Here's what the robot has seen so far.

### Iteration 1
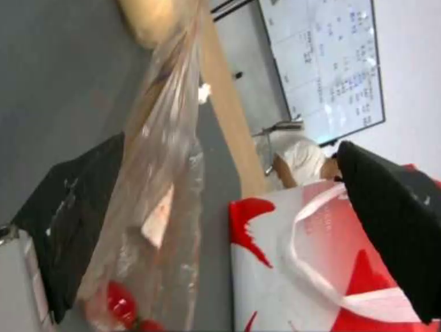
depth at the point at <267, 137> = 2.33 m.
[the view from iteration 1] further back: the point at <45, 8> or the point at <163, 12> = The point at <163, 12>.
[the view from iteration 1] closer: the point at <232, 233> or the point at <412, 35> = The point at <232, 233>.

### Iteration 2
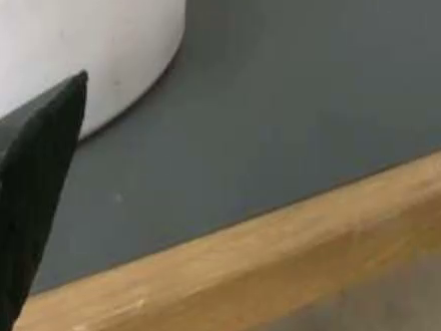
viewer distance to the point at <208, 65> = 0.25 m.
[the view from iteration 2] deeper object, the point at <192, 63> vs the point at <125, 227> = The point at <192, 63>.
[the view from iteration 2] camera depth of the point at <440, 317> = 1.08 m.
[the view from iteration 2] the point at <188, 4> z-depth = 0.30 m.
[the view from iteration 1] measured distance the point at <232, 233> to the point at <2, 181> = 0.36 m.
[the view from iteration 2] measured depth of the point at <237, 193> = 0.19 m.
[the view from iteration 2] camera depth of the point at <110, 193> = 0.19 m.
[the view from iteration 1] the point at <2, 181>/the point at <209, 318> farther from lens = The point at <209, 318>.
